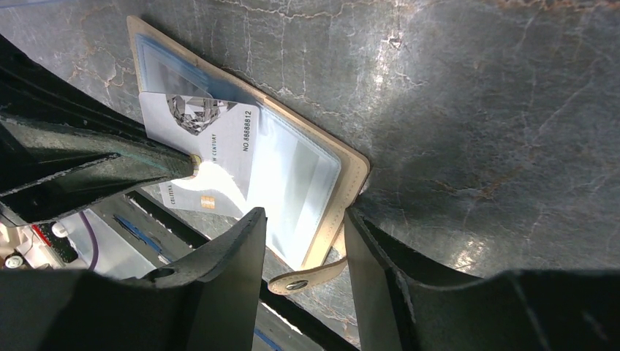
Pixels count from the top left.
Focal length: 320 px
Question: Is pixel 455,48 more in the foreground than pixel 406,276? (Y/N)
Answer: N

Question: Identify the one closer to the camera: pixel 246,118 or pixel 531,164.
Answer: pixel 531,164

Question: depth check: pixel 126,255 vs pixel 132,91, which is farther
Answer: pixel 126,255

Question: In this photo, does pixel 439,66 lie less than 4 cm from the point the shot was taken from? (Y/N)
Answer: N

Question: How far apart, point to point, are pixel 531,164 and pixel 132,91? No need to be exact.
Answer: 24 cm

